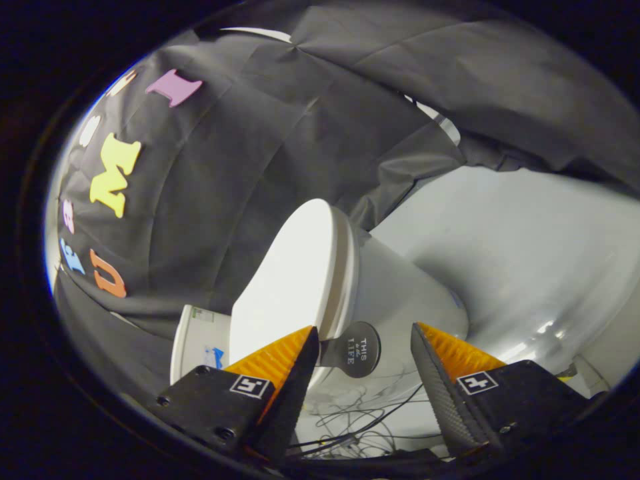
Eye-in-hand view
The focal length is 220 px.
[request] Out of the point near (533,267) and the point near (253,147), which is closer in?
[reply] The point near (533,267).
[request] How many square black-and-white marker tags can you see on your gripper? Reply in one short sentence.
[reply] I can see two marker tags on my gripper.
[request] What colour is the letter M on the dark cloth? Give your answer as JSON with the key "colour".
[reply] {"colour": "yellow"}
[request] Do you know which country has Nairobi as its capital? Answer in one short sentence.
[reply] Nairobi is the capital of Kenya.
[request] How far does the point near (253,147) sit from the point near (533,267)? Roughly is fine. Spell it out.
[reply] One hundred four centimetres.
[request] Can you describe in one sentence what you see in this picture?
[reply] My gripper's two jaws are in front of a white, rounded container with a lid and a dark round tag, with dark cloth and colourful letters behind it.
